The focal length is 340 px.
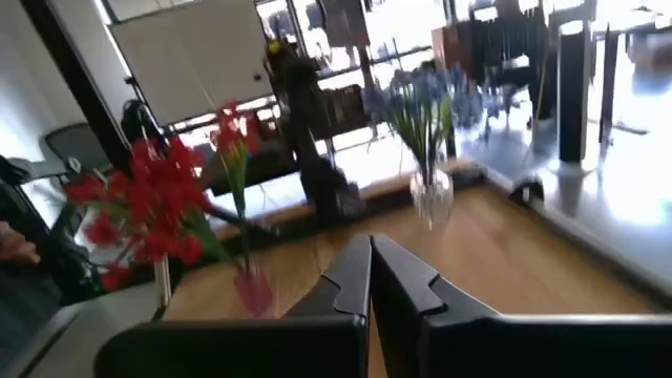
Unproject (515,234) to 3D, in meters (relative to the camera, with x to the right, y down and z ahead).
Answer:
(0.311, 0.079, 0.611)

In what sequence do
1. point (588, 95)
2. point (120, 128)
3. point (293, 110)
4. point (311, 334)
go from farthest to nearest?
point (588, 95), point (120, 128), point (293, 110), point (311, 334)

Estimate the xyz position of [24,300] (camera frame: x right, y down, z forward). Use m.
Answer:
(-2.070, 0.715, 2.192)

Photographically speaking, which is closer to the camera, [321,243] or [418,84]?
[418,84]

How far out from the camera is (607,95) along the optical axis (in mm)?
2732

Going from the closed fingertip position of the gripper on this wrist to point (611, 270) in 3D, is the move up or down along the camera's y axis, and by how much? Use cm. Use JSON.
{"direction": "down", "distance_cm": 9.5}

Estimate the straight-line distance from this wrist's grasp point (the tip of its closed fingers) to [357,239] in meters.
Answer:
0.014

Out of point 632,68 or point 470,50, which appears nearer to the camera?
point 470,50

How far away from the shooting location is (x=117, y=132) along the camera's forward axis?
63.7 cm

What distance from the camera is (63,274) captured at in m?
0.751

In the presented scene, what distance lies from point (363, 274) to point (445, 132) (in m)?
0.541

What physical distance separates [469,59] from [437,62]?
0.231 metres

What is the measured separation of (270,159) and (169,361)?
1.133 metres

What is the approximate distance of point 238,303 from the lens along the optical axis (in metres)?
0.642

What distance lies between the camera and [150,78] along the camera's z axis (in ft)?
9.956

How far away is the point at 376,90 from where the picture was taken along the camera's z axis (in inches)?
21.75

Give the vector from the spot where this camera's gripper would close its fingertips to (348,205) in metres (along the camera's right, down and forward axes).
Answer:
(0.003, 0.015, 0.692)

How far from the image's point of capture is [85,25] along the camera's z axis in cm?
294.6

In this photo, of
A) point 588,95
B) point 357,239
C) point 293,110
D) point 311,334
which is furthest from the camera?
point 588,95

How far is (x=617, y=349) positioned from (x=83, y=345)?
0.859 m

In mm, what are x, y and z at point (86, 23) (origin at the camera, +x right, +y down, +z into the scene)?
(-2241, -1464, 2943)

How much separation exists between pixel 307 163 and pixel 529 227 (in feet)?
1.467

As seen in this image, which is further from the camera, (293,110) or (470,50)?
(470,50)

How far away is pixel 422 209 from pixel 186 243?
459 mm

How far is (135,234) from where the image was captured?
1.207 ft

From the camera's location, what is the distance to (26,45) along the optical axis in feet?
9.685

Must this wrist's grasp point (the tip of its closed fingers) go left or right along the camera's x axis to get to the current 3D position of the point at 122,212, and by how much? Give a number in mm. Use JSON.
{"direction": "left", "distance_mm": 253}
